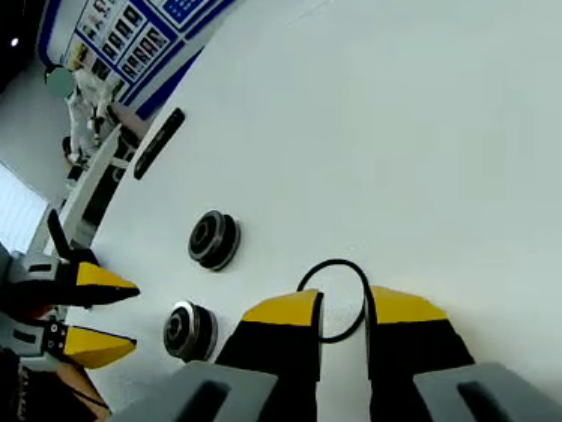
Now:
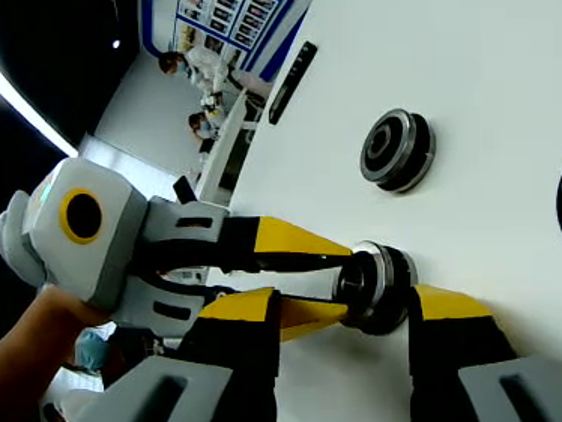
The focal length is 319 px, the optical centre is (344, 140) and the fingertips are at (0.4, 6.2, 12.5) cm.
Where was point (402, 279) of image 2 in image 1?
[205, 330]
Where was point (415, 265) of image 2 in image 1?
[217, 321]
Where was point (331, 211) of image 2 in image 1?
[167, 271]
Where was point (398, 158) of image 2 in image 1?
[211, 247]
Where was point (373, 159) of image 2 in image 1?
[195, 245]
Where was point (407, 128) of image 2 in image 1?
[219, 227]
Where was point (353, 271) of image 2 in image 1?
[174, 319]
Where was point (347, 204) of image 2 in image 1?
[179, 270]
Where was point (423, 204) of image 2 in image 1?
[226, 281]
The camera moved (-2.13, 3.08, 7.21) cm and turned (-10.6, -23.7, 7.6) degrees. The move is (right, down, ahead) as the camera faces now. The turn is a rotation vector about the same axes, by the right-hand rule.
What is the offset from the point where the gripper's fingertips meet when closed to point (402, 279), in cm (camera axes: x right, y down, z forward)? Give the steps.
Match in image 1: (205, 330)
Lens distortion: too large to triangulate
Depth by eye ~ 12.4 cm
Right of the camera ~ 2.4 cm
Down from the camera ~ 5.9 cm
Offset = (right, down, depth) - fingertips = (2.4, 5.9, 12.4) - (0.4, 6.2, 12.5) = (2.0, -0.3, -0.1) cm
Is that point where the fingertips would close? maybe
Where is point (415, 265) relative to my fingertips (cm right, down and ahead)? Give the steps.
Match in image 1: (217, 321)
Lens distortion: too large to triangulate
Depth by eye ~ 13.3 cm
Right of the camera ~ 3.2 cm
Down from the camera ~ 5.6 cm
Offset = (right, down, depth) - fingertips = (3.2, 5.6, 13.3) - (0.4, 6.2, 12.5) = (2.8, -0.6, 0.8) cm
Is that point where the fingertips would close? maybe
